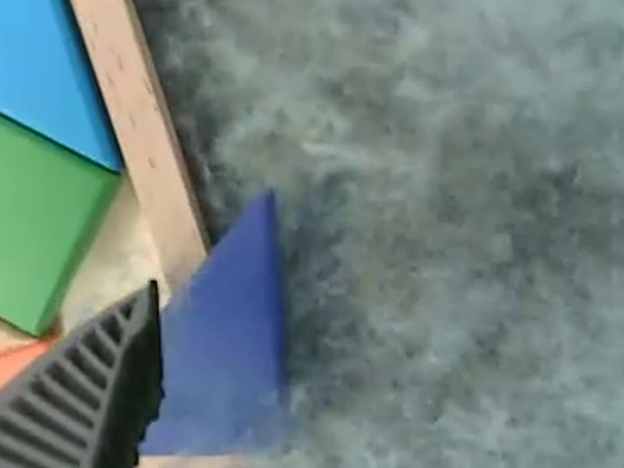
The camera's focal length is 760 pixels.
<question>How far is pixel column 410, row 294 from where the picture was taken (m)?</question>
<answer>0.149 m</answer>
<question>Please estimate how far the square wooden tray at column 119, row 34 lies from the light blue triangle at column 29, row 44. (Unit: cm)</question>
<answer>1.7 cm</answer>
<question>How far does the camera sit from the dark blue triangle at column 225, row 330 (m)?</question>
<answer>0.141 m</answer>
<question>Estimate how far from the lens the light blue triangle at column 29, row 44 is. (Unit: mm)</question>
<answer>136 mm</answer>
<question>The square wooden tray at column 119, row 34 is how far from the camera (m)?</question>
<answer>0.136 m</answer>
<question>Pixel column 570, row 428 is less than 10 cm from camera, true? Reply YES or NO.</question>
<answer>NO</answer>
